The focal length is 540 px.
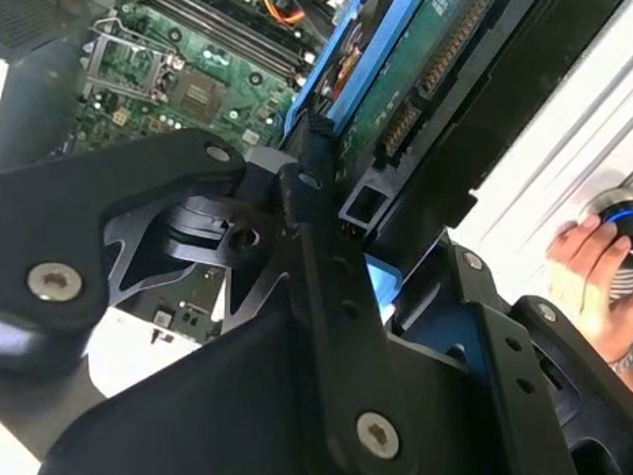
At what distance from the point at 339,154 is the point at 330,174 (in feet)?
0.049

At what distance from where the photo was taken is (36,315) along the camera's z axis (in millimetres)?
66

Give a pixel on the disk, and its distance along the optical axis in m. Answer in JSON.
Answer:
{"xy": [437, 53], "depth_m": 0.113}

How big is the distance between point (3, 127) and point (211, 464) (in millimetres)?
368

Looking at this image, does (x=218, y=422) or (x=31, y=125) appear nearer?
(x=218, y=422)

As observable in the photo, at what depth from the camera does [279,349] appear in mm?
82

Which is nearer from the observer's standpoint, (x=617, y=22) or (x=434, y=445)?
(x=434, y=445)

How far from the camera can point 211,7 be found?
410 mm

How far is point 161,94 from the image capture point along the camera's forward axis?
46.8 centimetres

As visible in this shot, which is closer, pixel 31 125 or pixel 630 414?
pixel 630 414

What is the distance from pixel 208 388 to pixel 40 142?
43.7 centimetres

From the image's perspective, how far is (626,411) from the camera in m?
0.099

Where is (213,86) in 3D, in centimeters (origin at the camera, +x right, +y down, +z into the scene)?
(-8.9, -13.1, 46.0)

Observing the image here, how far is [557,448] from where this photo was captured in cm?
7.9

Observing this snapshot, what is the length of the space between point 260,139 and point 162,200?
400mm

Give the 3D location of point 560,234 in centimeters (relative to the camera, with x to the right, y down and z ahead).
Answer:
(24.7, -0.3, 54.1)

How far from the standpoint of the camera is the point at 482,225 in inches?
21.36

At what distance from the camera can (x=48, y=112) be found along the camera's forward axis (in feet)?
1.389
